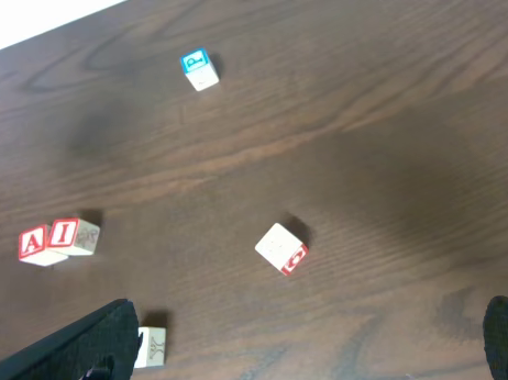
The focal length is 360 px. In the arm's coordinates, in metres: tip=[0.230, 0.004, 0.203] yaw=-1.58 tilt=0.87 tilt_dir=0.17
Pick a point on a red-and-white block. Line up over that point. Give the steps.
Red-and-white block: at (280, 247)
Going straight down, the gripper lands at: (360, 347)
Offset right in the picture ≈ -0.060 m
Offset up in the picture ≈ 0.076 m
Picture right, in the arm's axes = (cos(yaw), sin(yaw)) = (cos(-1.58), sin(-1.58)) = (-0.009, -1.000)
Picture up, in the arm's axes = (-sin(yaw), cos(yaw)) = (1.000, -0.009)
Move = offset right × picture right + offset up × picture up = -0.060 × (-0.009, -1.000) + 0.076 × (1.000, -0.009) = (0.077, 0.059) m
Goal = tip + move = (0.230, 0.004) + (0.077, 0.059) = (0.307, 0.063) m
Distance to move = √(0.077² + 0.059²) = 0.097 m
Lined up before the move (within 0.02 m)? 0.097 ≥ 0.02, so no
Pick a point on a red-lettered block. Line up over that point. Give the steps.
Red-lettered block: at (34, 253)
Going straight down, the gripper lands at: (360, 347)
Offset right in the picture ≈ -0.308 m
Offset up in the picture ≈ 0.080 m
Picture right, in the arm's axes = (cos(yaw), sin(yaw)) = (cos(-1.58), sin(-1.58)) = (-0.009, -1.000)
Picture up, in the arm's axes = (-sin(yaw), cos(yaw)) = (1.000, -0.009)
Move = offset right × picture right + offset up × picture up = -0.308 × (-0.009, -1.000) + 0.080 × (1.000, -0.009) = (0.083, 0.307) m
Goal = tip + move = (0.230, 0.004) + (0.083, 0.307) = (0.313, 0.311) m
Distance to move = √(0.083² + 0.307²) = 0.318 m
Lined up before the move (within 0.02 m)? 0.318 ≥ 0.02, so no
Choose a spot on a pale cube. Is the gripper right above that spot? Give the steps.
Pale cube: at (151, 351)
Going straight down, the gripper lands at: (360, 347)
Offset right in the picture ≈ -0.171 m
Offset up in the picture ≈ -0.006 m
Picture right, in the arm's axes = (cos(yaw), sin(yaw)) = (cos(-1.58), sin(-1.58)) = (-0.009, -1.000)
Picture up, in the arm's axes = (-sin(yaw), cos(yaw)) = (1.000, -0.009)
Move = offset right × picture right + offset up × picture up = -0.171 × (-0.009, -1.000) + (-0.006) × (1.000, -0.009) = (-0.004, 0.171) m
Goal = tip + move = (0.230, 0.004) + (-0.004, 0.171) = (0.226, 0.175) m
Distance to move = √((-0.004)² + 0.171²) = 0.171 m
Lined up (within 0.02 m)? 0.171 ≥ 0.02, so no
